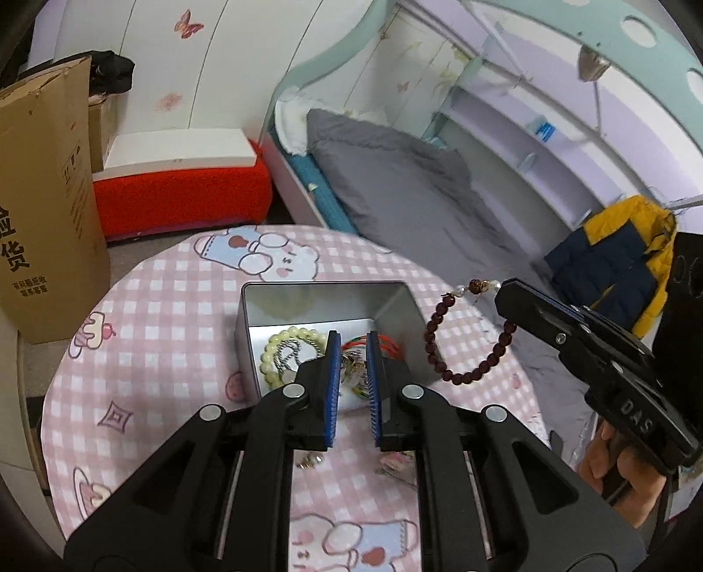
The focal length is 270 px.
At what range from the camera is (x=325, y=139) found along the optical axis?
1.01 meters

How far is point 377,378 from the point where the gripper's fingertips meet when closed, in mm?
46

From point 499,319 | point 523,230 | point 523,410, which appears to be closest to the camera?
point 523,410

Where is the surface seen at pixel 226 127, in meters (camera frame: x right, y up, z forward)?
(-0.603, 0.677, 1.056)

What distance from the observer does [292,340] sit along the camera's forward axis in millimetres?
224

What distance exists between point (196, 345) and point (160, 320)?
3.9cm

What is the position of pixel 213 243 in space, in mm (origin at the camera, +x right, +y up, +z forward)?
(-144, 28, 254)

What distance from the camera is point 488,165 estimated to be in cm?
148.7

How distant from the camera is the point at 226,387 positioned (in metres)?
0.18

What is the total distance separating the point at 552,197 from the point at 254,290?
1597 millimetres

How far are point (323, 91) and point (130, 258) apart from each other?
117.7cm

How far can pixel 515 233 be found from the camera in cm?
141.3

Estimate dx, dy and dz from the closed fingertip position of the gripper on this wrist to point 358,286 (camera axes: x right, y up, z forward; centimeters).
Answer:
(0.4, 2.3, 8.6)

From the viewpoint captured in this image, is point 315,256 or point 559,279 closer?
point 315,256

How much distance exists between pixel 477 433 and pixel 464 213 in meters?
1.21

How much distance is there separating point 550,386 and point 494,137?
1.42m

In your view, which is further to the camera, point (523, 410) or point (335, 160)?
point (335, 160)

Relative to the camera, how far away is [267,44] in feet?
2.67

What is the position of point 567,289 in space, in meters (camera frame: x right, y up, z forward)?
(1.057, -0.090, 1.036)

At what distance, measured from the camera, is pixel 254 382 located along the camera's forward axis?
13.2 centimetres

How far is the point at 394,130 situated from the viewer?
1.24 metres

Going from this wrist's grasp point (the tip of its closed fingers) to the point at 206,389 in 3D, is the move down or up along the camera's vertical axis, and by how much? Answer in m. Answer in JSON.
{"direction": "down", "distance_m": 0.054}

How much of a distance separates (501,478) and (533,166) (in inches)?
66.22

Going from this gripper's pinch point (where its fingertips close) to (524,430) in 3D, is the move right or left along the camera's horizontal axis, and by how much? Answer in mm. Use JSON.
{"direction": "right", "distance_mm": 47}

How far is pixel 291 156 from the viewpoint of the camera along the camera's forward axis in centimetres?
101.8

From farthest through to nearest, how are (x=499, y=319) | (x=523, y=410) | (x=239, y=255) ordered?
1. (x=499, y=319)
2. (x=523, y=410)
3. (x=239, y=255)
